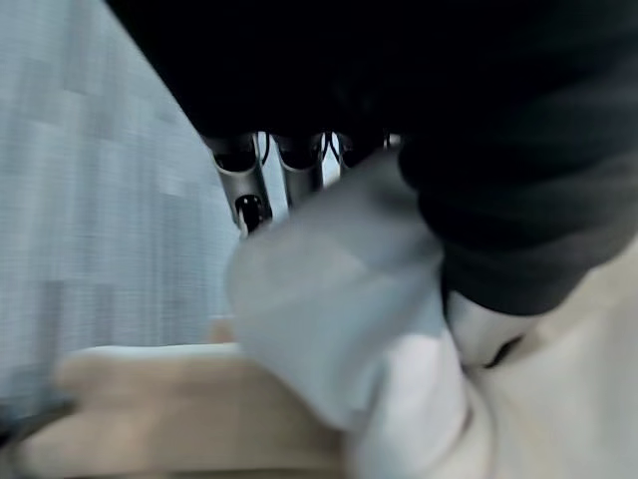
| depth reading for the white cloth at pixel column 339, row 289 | 99 mm. |
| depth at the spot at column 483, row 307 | 87 mm. |
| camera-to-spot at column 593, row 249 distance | 67 mm. |
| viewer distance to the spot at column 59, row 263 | 492 mm. |
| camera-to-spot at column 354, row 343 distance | 96 mm. |
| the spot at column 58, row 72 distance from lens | 583 mm. |
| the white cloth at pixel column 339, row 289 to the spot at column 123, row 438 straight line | 170 mm. |
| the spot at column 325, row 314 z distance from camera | 100 mm. |
